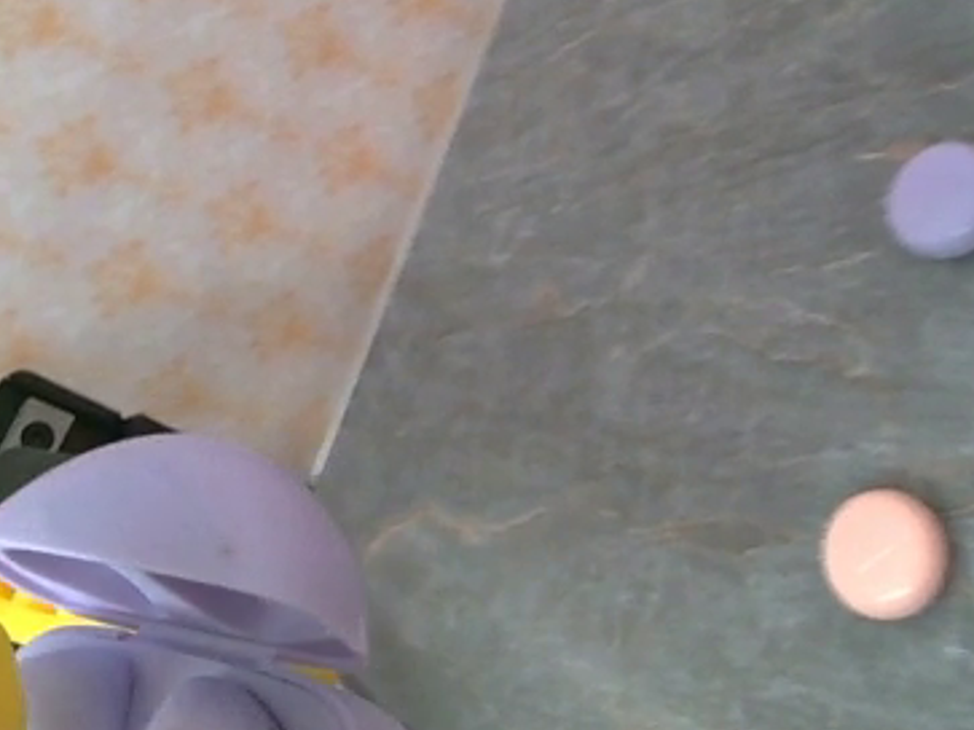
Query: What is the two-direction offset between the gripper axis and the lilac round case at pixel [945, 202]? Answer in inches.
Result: right: 6.6, down: 3.5
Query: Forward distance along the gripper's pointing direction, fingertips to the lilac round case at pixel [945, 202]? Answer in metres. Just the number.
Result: 0.329
